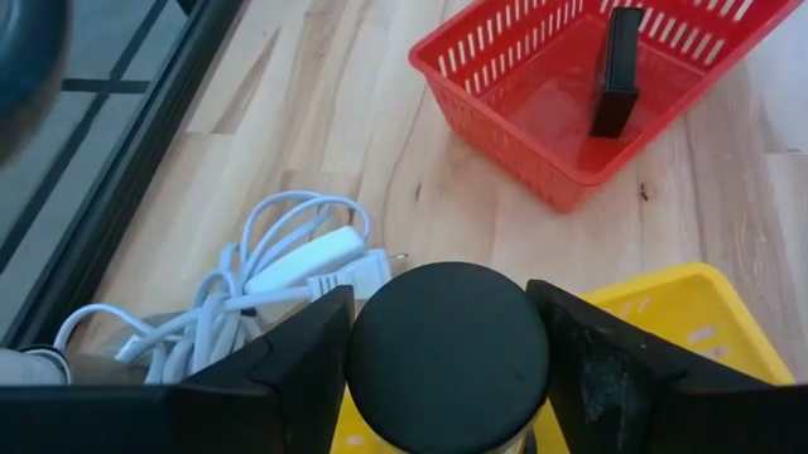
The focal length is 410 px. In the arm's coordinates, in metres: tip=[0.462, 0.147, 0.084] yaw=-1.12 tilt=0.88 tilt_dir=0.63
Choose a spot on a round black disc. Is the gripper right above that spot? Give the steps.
Round black disc: pixel (448, 353)
Spot straight below the gripper: (444, 302)
Error right in the image ≈ 0.003 m
Error up in the image ≈ -0.017 m
Image right, in the arm's axes = (cos(yaw), sin(yaw)) = (cos(-1.12), sin(-1.12)) = (0.436, -0.900)
Image up, in the arm's axes = (-sin(yaw), cos(yaw)) = (0.900, 0.436)
Move = error right × image right + error up × image up = 0.003 × (0.436, -0.900) + (-0.017) × (0.900, 0.436) = (-0.014, -0.010) m
Target = tip + move = (0.462, 0.147) + (-0.014, -0.010) = (0.448, 0.137) m
Length of the move = √((-0.014)² + (-0.010)²) = 0.017 m
Lined up (within 0.02 m)? 0.017 < 0.02, so yes
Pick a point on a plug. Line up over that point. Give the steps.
Plug: pixel (365, 271)
Spot straight below the gripper: (444, 302)
Error right in the image ≈ -0.043 m
Error up in the image ≈ 0.038 m
Image right, in the arm's axes = (cos(yaw), sin(yaw)) = (cos(-1.12), sin(-1.12)) = (0.436, -0.900)
Image up, in the arm's axes = (-sin(yaw), cos(yaw)) = (0.900, 0.436)
Move = error right × image right + error up × image up = -0.043 × (0.436, -0.900) + 0.038 × (0.900, 0.436) = (0.015, 0.055) m
Target = tip + move = (0.462, 0.147) + (0.015, 0.055) = (0.477, 0.202) m
Length of the move = √(0.015² + 0.055²) = 0.057 m
Lined up to begin with (within 0.02 m)? 0.057 ≥ 0.02, so no
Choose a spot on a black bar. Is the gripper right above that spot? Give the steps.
Black bar: pixel (619, 68)
Spot straight below the gripper: (444, 302)
Error right in the image ≈ 0.086 m
Error up in the image ≈ 0.132 m
Image right, in the arm's axes = (cos(yaw), sin(yaw)) = (cos(-1.12), sin(-1.12)) = (0.436, -0.900)
Image up, in the arm's axes = (-sin(yaw), cos(yaw)) = (0.900, 0.436)
Move = error right × image right + error up × image up = 0.086 × (0.436, -0.900) + 0.132 × (0.900, 0.436) = (0.156, -0.020) m
Target = tip + move = (0.462, 0.147) + (0.156, -0.020) = (0.618, 0.127) m
Length of the move = √(0.156² + (-0.020)²) = 0.157 m
Lined up (within 0.02 m)? 0.157 ≥ 0.02, so no
